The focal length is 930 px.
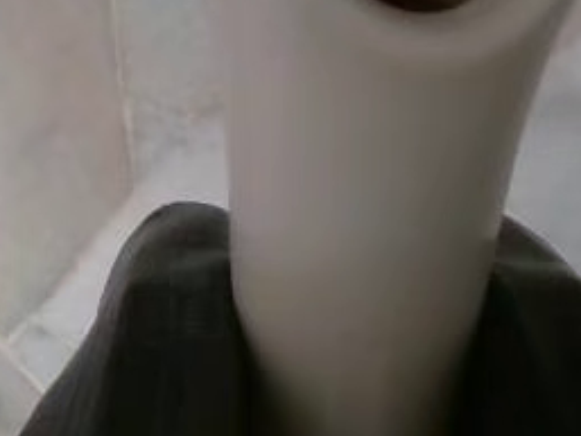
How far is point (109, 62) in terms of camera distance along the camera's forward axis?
2.278 feet

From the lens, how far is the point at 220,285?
73mm

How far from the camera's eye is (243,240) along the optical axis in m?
0.069

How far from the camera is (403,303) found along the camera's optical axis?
6.7 cm

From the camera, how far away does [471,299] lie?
7.1 cm

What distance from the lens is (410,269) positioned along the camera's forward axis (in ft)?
0.213

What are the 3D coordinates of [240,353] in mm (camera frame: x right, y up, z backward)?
(-4, -10, -70)

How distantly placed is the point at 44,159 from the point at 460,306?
64.2 cm

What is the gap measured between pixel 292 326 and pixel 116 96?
0.644 metres

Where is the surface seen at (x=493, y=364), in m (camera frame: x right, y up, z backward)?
(0.016, -0.012, -0.073)

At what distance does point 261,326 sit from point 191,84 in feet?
2.102

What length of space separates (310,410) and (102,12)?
0.666m

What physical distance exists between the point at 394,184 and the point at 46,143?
0.651 meters

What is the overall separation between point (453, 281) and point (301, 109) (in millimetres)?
19

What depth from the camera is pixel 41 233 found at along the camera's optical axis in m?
0.672

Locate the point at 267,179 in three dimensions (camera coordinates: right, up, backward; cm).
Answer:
(-0.2, 0.3, -6.2)

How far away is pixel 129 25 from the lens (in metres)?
0.700

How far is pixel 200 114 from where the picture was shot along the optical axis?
0.695 m
